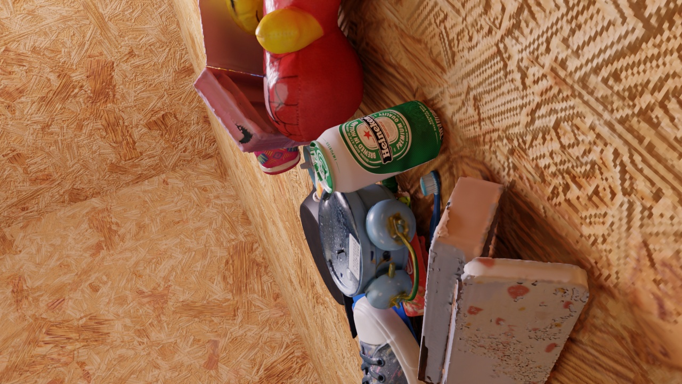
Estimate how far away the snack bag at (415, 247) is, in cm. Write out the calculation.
Opposite edges: (394, 177), (411, 316)
Actual size ≈ 14.8 cm
Apparent size = √((411 − 394)² + (316 − 177)²) = 140 px
Focal length ≈ 490 px
Depth = focal length × actual size / apparent size = 490 × 14.8 / 140 = 51.8 cm
